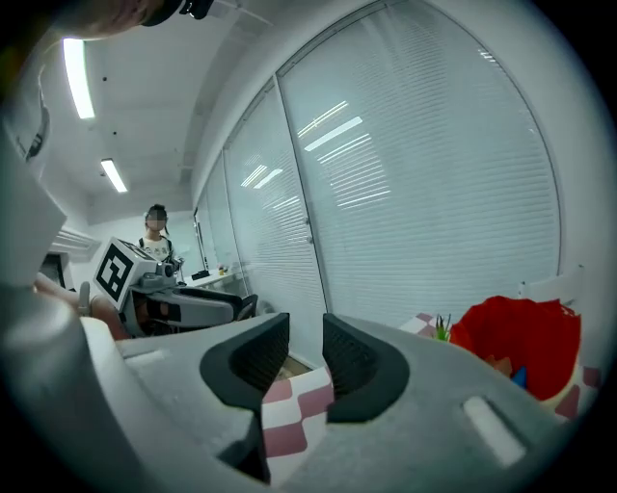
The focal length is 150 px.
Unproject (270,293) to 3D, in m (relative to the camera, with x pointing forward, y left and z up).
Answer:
(1.211, 0.312, -0.433)

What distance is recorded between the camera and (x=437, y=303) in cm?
43.4

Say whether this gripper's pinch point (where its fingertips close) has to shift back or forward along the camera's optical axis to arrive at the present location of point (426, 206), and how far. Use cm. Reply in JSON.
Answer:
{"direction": "forward", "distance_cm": 32.0}

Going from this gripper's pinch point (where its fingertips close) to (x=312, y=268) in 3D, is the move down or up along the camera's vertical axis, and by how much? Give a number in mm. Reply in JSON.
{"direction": "down", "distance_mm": 88}

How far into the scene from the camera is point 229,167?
4.673 feet

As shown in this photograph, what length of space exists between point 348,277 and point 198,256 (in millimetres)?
3950

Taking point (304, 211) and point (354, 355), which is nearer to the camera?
point (354, 355)

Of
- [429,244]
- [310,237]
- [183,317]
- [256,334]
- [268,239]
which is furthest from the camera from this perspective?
[268,239]

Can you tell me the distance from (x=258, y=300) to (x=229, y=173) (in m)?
1.43

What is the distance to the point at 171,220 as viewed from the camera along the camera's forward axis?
9.297 ft

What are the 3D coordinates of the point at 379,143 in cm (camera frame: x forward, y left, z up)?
(48.7, -29.7, 40.6)

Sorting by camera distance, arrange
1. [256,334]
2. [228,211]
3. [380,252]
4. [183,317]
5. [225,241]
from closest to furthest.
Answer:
[256,334], [183,317], [380,252], [228,211], [225,241]

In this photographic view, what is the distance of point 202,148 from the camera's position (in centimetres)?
202.2

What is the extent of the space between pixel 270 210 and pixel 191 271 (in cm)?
358.6

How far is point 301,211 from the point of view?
81.7 centimetres

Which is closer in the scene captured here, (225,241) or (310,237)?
(310,237)

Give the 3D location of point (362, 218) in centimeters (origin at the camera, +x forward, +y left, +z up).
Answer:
(60.8, -24.4, 11.2)

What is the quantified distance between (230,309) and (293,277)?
0.83 metres

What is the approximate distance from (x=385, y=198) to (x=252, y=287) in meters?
1.43

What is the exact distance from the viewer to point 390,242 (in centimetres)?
54.1

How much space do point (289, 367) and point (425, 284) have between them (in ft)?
4.14

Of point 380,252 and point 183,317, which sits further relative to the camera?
point 380,252

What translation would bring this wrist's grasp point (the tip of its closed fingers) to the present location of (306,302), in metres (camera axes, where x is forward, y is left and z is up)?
(0.811, -0.006, -0.338)

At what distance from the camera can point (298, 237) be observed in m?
0.86

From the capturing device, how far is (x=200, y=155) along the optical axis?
2.17 metres

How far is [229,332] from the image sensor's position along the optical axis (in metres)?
0.06

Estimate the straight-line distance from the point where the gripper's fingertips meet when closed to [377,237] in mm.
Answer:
567
